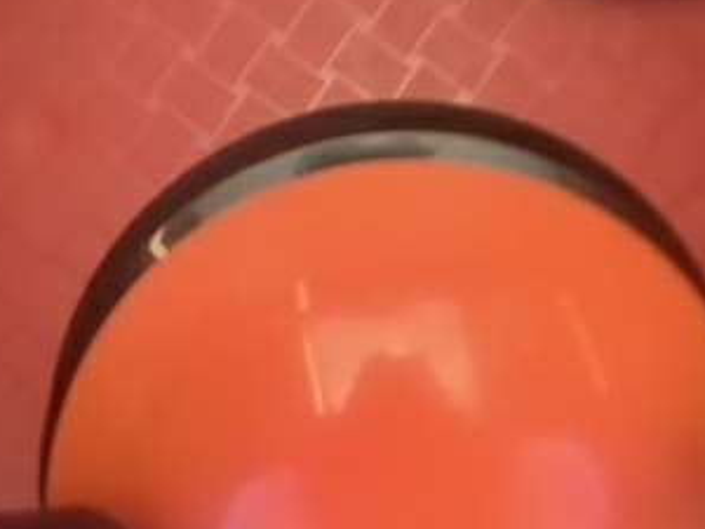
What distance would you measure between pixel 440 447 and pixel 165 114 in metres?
0.059

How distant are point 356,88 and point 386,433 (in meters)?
0.050

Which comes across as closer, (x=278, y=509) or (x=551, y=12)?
(x=278, y=509)

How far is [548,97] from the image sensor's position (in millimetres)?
102

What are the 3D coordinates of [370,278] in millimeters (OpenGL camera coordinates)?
(2, -1, -72)

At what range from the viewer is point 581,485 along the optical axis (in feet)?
0.236

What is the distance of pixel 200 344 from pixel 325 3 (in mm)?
52

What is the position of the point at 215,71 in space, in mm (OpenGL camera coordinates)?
(-18, 25, -104)

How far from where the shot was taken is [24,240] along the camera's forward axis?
0.106 meters

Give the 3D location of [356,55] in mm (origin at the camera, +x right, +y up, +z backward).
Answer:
(0, 28, -103)

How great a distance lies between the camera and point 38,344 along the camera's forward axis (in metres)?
0.106

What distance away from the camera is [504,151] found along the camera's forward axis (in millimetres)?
77

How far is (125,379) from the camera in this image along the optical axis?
74mm

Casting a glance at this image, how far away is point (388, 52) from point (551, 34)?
0.87 inches

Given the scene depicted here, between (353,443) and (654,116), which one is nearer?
(353,443)

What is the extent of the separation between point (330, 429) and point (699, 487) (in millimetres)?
36

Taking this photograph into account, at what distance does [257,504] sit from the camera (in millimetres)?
73

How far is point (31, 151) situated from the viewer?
0.105 m

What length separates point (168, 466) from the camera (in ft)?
0.242

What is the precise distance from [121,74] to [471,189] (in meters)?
0.056
